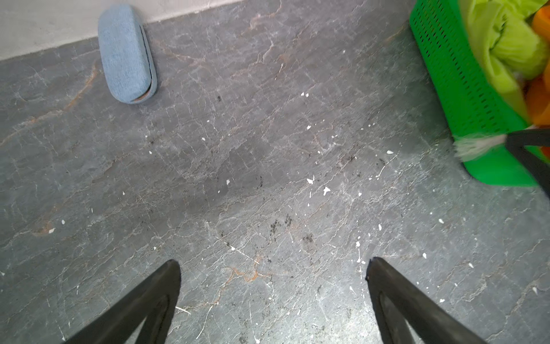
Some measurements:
viewer distance to point (296, 74) - 12.3 inches.
which farther point (355, 83) or point (210, 311) - Point (355, 83).
depth to point (467, 115) - 10.0 inches.
point (226, 219) camera range - 9.7 inches.
d(point (226, 219), point (450, 95)) - 13.9 inches.
point (122, 286) depth (from camera) - 8.7 inches.
